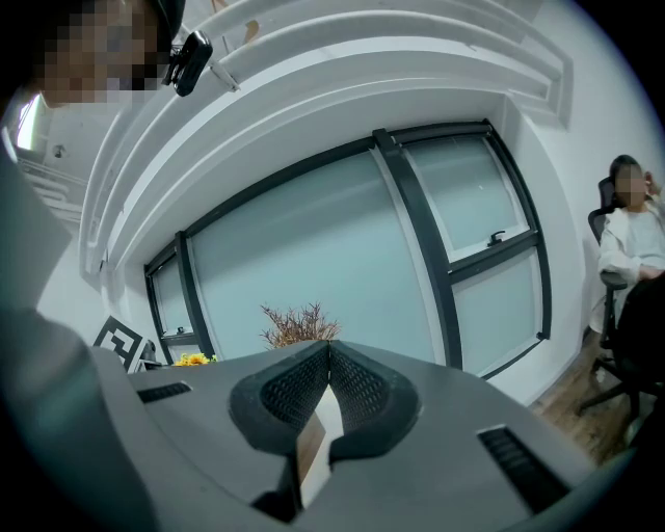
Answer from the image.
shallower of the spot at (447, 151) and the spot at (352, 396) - the spot at (352, 396)
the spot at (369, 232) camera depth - 82.1 cm
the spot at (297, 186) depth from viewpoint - 89.3 cm
